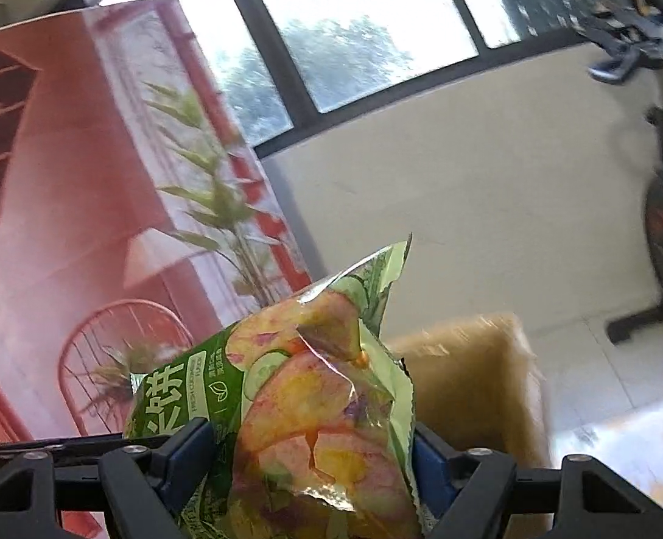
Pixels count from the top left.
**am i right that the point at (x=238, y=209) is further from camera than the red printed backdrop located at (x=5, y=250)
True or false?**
True.

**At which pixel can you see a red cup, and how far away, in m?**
Not found.

